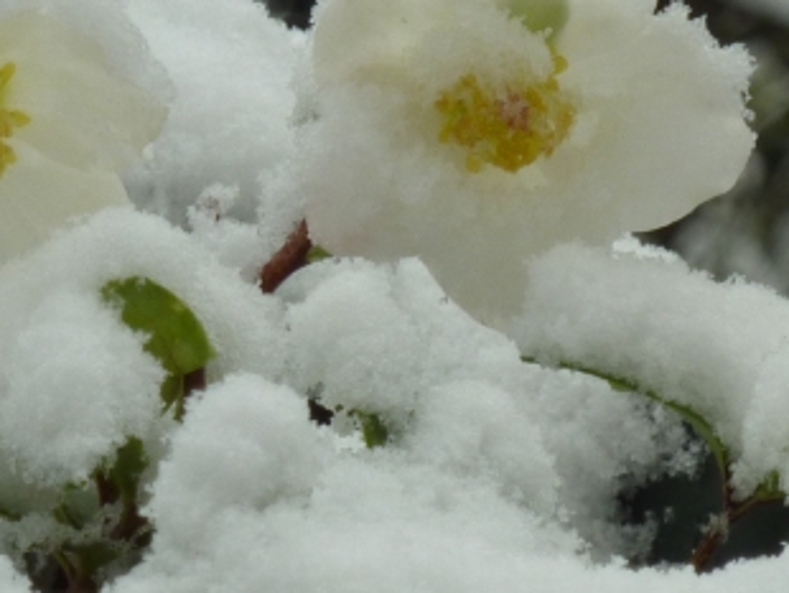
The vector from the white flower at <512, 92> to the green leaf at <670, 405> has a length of 5.4 centimeters.
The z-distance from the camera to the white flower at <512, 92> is 38.7 centimeters.
